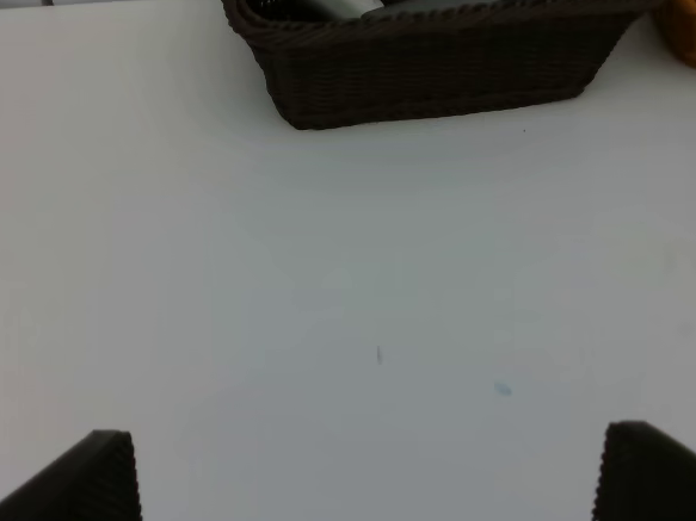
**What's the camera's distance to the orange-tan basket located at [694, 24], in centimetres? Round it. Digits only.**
56

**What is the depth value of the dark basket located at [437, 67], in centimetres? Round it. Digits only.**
51

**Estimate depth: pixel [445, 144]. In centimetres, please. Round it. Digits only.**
54

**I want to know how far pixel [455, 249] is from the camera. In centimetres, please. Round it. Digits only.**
48

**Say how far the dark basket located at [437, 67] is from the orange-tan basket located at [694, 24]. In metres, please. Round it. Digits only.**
0.21

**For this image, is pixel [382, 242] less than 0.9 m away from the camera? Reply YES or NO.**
YES

